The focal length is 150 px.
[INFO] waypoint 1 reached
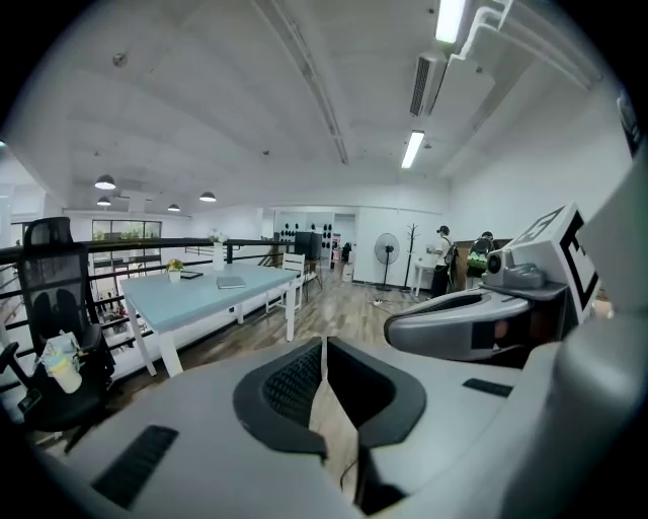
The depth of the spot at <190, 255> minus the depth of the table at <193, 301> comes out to 479 centimetres.
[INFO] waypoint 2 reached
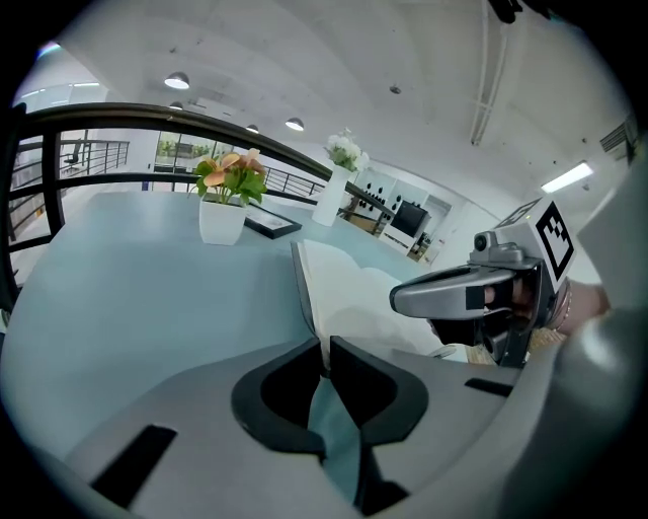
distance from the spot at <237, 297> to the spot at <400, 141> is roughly 456 centimetres
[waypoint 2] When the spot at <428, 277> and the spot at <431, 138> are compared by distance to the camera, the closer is the spot at <428, 277>.
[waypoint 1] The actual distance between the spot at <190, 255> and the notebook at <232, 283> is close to 687 centimetres.
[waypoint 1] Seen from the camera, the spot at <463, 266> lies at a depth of 255 centimetres.
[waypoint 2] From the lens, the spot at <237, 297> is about 15 centimetres away.
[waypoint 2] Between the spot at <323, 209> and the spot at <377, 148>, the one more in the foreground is the spot at <323, 209>.
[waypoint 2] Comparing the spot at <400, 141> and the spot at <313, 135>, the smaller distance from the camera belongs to the spot at <400, 141>.
